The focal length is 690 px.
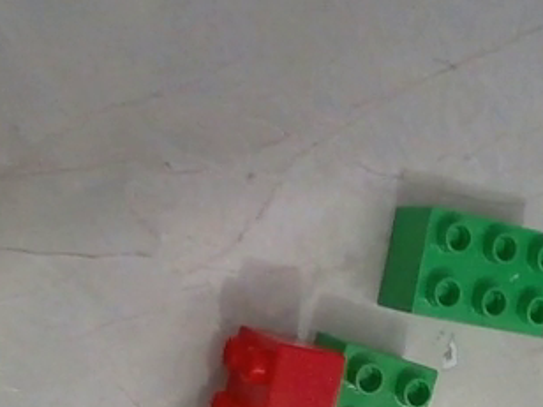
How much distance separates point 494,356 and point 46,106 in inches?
6.41

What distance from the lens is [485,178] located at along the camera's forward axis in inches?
9.21

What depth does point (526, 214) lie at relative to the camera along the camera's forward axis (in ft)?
0.79

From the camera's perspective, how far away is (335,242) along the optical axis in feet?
0.70

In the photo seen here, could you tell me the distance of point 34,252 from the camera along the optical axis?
0.18 m

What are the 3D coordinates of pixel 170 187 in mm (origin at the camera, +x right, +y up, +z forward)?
(-29, 4, 195)

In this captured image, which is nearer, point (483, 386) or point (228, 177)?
point (228, 177)

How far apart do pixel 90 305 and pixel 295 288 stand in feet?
0.20

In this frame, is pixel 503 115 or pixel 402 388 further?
pixel 503 115

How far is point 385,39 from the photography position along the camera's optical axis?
221 mm

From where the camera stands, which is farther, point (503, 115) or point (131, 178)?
point (503, 115)

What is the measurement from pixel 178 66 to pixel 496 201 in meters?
0.11

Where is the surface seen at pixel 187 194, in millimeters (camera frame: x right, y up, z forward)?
(-24, 2, 197)

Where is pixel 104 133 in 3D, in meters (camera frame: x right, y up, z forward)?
(-0.046, 0.019, 0.189)

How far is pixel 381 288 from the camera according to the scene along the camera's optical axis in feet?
0.72

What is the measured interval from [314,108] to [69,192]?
77 mm

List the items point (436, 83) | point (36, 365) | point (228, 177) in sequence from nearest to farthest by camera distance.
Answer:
point (36, 365)
point (228, 177)
point (436, 83)

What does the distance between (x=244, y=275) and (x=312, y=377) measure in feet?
0.13

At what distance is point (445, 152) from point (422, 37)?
0.04m

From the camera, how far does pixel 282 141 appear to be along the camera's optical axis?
20.8 cm

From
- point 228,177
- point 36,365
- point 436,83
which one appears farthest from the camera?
point 436,83

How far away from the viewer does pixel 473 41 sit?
0.23 metres

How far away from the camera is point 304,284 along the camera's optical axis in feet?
0.69
